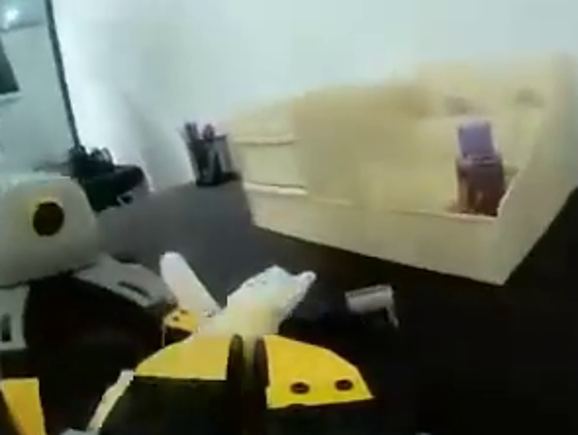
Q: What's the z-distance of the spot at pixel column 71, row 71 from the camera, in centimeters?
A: approx. 207.5 centimeters
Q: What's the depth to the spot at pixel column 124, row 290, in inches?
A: approx. 9.5 inches
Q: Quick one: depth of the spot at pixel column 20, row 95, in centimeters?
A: approx. 216.5 centimeters
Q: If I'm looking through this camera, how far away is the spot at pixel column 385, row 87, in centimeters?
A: approx. 47.6 centimeters
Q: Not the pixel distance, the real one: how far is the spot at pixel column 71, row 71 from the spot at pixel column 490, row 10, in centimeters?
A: approx. 233.8 centimeters
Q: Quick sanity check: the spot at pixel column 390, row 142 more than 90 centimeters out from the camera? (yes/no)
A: no
